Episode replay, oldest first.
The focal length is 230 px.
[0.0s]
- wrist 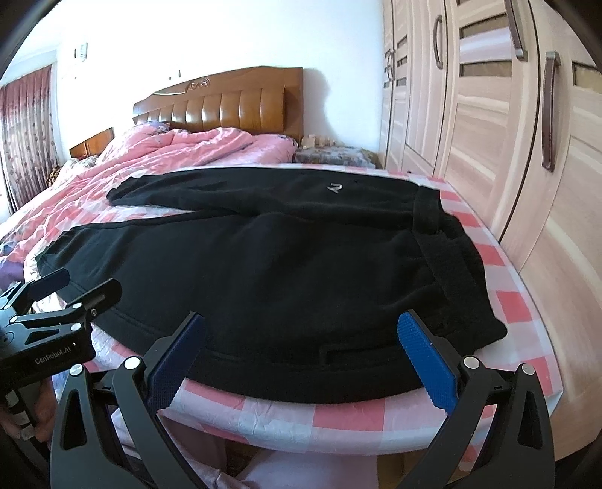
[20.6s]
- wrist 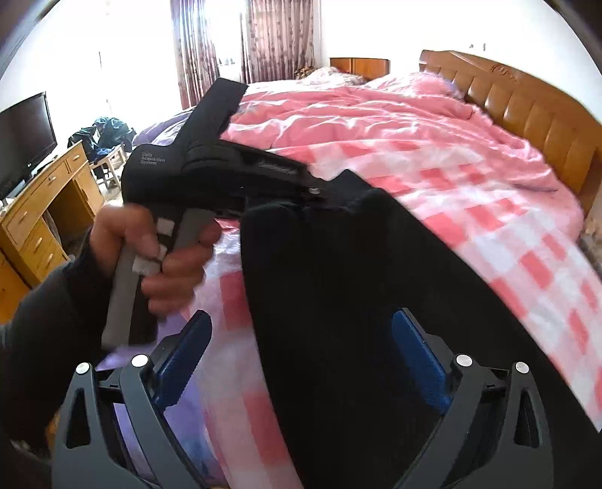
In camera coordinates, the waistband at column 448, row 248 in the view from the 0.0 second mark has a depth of 0.249 meters.
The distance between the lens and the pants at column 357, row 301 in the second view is 0.176 meters.
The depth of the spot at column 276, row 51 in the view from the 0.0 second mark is 1.320 meters.
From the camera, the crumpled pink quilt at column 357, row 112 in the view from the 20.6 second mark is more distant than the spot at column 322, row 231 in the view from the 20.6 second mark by 0.470 meters.
